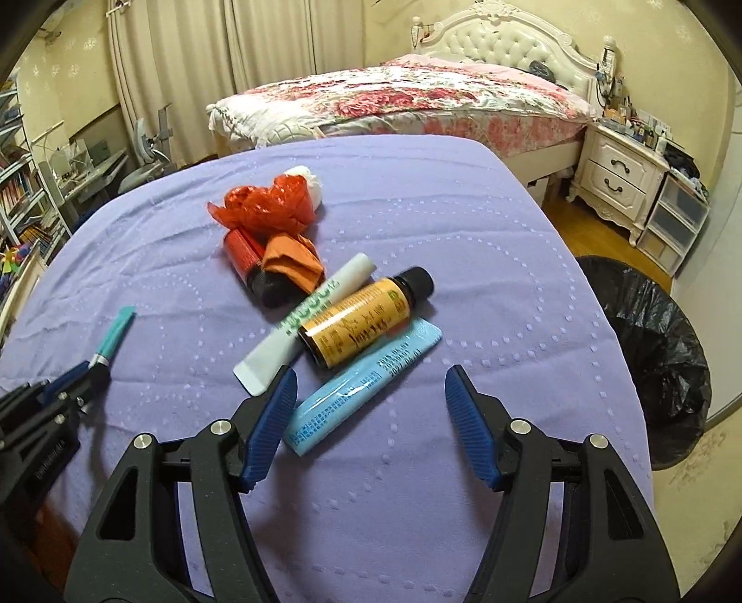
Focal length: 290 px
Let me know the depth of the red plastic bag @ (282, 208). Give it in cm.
17.2 centimeters from the camera.
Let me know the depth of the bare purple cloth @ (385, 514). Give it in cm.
8.9 centimeters from the camera.
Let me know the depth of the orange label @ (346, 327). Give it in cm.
12.6 centimeters from the camera.
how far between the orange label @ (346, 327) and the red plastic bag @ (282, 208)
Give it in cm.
Just about 9.7 centimeters.
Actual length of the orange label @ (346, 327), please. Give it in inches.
About 1.9 inches.
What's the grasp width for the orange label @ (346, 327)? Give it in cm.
Somewhere near 2.4 centimeters.
